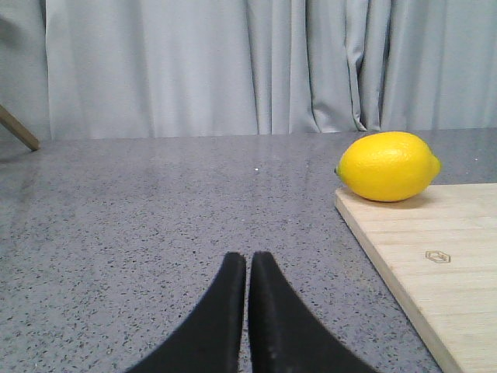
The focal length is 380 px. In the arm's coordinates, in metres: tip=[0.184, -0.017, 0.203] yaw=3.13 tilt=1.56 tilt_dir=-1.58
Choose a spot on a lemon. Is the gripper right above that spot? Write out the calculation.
Lemon: pixel (388, 165)
Where the gripper would land: below the image
Gap right in the image ≈ 0.128 m
Gap up in the image ≈ 0.223 m
Image right, in the arm's axes = (cos(yaw), sin(yaw)) = (cos(3.13), sin(3.13)) = (-1.000, 0.012)
Image up, in the arm's axes = (-sin(yaw), cos(yaw)) = (-0.012, -1.000)
Move = gap right · image right + gap up · image up = 0.128 · (-1.000, 0.012) + 0.223 · (-0.012, -1.000) = (-0.131, -0.221) m
New position = tip + move = (0.184, -0.017) + (-0.131, -0.221) = (0.053, -0.238) m
Length of the move = √((-0.131)² + (-0.221)²) = 0.257 m
Lined up (within 0.02 m)? 0.257 ≥ 0.02, so no
